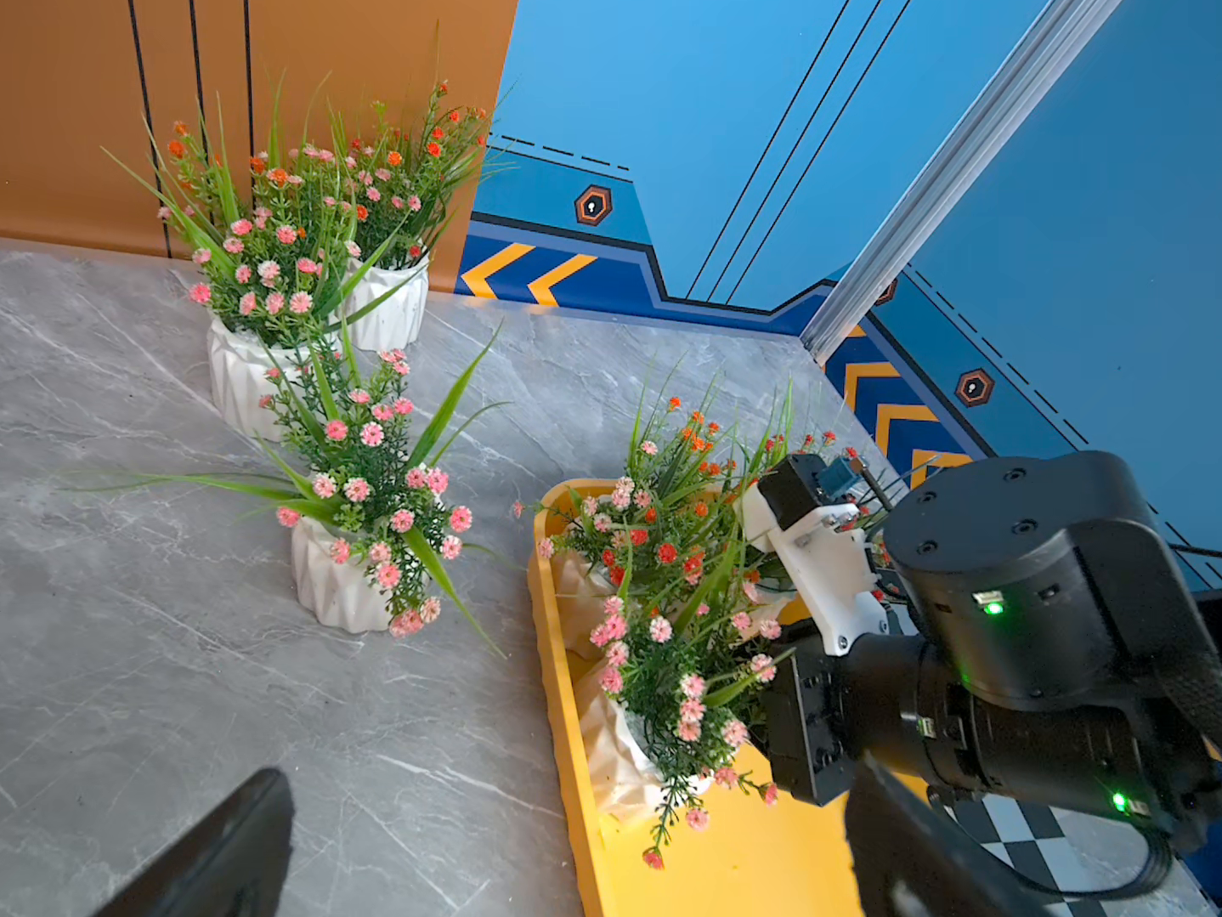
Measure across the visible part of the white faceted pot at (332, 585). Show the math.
True size ≈ 7.4 cm
Edge pixels: (291, 543), (373, 630)
Size in the image = √((373 - 291)² + (630 - 543)²) = 120 px
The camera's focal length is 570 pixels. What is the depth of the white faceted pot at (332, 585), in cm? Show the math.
Distance = focal length × true size / size in the image = 570 × 7.4 / 120 = 35.1 cm
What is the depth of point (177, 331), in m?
0.47
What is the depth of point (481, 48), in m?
0.50
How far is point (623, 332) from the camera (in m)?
0.72
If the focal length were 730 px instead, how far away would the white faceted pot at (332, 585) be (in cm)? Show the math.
Distance = focal length × true size / size in the image = 730 × 7.4 / 120 = 45.0 cm
